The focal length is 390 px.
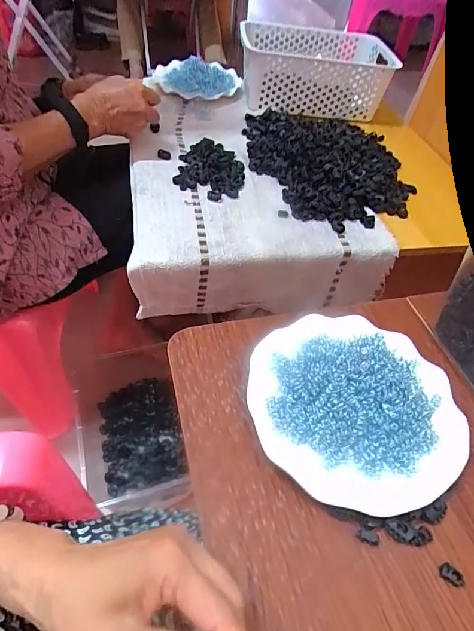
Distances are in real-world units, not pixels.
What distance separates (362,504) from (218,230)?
0.390m

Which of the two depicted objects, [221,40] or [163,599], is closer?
[163,599]

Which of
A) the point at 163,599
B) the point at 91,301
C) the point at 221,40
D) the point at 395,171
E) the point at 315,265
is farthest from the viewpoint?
the point at 221,40

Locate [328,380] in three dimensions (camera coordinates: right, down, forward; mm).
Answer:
(81, 58, 350)

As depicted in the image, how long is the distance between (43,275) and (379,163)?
1.984 ft

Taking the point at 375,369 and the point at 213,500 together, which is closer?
the point at 213,500

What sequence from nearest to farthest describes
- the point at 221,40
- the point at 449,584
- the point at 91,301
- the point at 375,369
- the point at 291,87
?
1. the point at 449,584
2. the point at 375,369
3. the point at 291,87
4. the point at 91,301
5. the point at 221,40

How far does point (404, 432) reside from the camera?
33.6cm

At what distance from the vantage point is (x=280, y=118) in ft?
2.497

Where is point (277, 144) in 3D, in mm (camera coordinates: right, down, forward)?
(72, -305, 704)

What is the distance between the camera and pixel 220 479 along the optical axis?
0.325 metres

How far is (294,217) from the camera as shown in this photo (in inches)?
23.90

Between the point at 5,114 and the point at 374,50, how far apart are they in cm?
80.4

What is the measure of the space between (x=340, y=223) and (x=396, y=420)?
33.7 cm

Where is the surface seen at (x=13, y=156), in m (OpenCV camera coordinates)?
(-0.290, -0.206, 0.513)

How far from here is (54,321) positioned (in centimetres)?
70.9

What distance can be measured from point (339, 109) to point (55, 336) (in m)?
0.756

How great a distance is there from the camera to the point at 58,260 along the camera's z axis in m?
0.611

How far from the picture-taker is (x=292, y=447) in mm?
325

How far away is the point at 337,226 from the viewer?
592 millimetres

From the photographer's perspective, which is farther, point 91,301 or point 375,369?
point 91,301

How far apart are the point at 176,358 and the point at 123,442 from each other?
56.0 centimetres

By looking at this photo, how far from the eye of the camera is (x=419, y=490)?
309 mm
